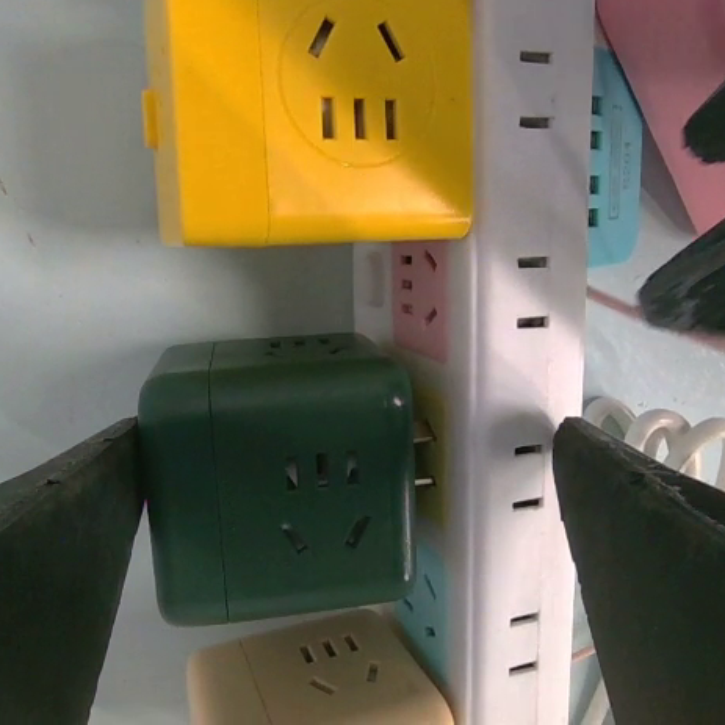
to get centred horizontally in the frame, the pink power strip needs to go left.
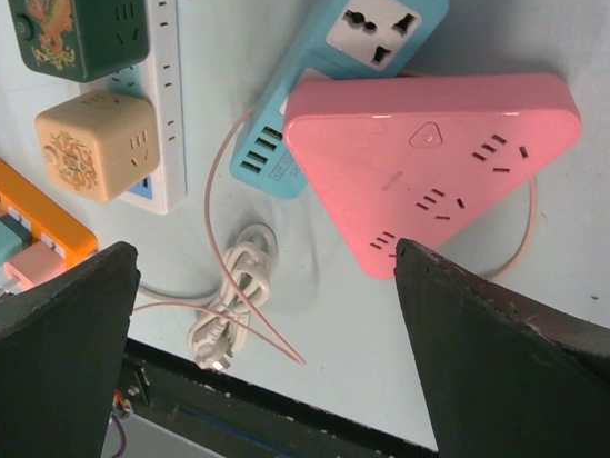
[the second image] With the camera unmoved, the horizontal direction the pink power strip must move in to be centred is left.
